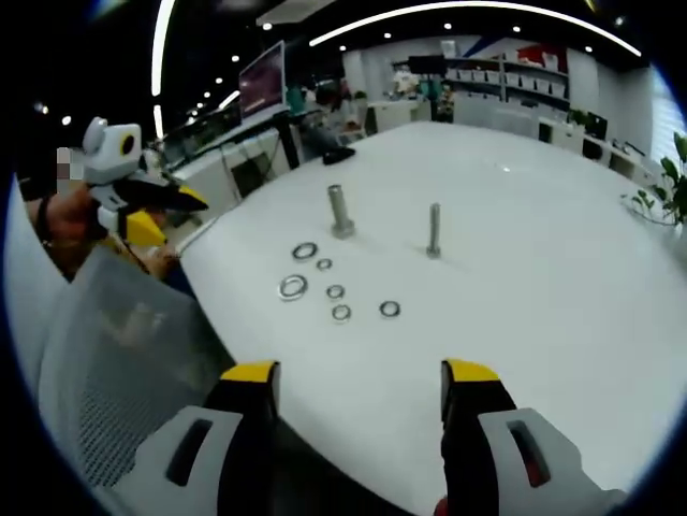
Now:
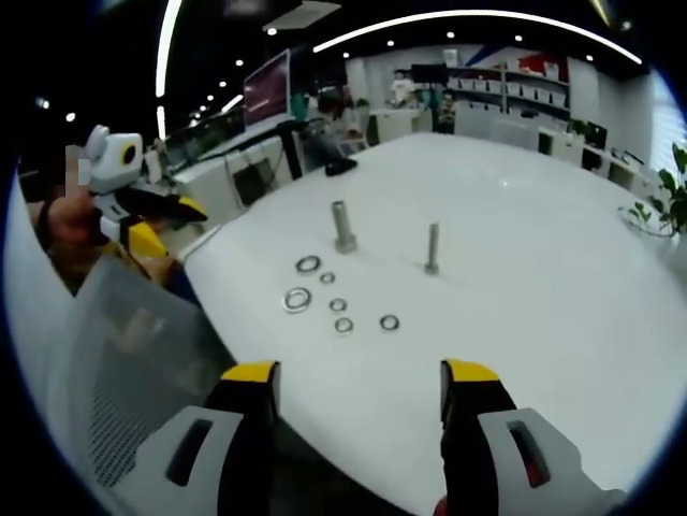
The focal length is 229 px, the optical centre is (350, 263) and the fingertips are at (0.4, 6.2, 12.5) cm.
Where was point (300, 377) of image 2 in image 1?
[296, 369]
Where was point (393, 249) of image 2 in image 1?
[392, 234]
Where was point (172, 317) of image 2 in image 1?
[169, 311]
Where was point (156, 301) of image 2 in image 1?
[153, 294]
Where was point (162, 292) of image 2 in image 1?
[159, 285]
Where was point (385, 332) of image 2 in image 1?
[385, 319]
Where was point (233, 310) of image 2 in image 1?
[228, 300]
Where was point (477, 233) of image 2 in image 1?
[478, 217]
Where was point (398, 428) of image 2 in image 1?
[399, 422]
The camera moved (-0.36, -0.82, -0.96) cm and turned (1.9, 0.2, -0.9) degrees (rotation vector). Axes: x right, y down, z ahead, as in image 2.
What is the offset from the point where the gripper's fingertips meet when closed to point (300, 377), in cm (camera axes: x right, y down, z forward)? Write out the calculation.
Match in image 1: (296, 369)
Lens distortion: too large to triangulate
Estimated depth ≈ 18.0 cm
Right of the camera ≈ -4.4 cm
Down from the camera ≈ 10.1 cm
From the fingertips = (right, down, depth) - fingertips = (-4.4, 10.1, 18.0) - (0.4, 6.2, 12.5) = (-4.8, 3.9, 5.5) cm
Is that point where the fingertips would close? no
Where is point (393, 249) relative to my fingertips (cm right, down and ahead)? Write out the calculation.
Match in image 1: (392, 234)
Lens distortion: small
Without the rotation = (392, 234) rotated by (-1.9, -0.2, 0.9) degrees = (391, 242)
Parallax in y = 242 - 249 = -7 px, too small to triangulate
Estimated depth ≈ 29.5 cm
Right of the camera = (x - centre x) × depth / focal length = (393 - 350) × 29.5 / 229 = 5.5 cm
Down from the camera = (y - centre y) × depth / focal length = (249 - 263) × 29.5 / 229 = -1.8 cm
From the fingertips = (right, down, depth) - fingertips = (5.5, -1.8, 29.5) - (0.4, 6.2, 12.5) = (5.1, -8.0, 17.0) cm
Is that point where the fingertips would close? no
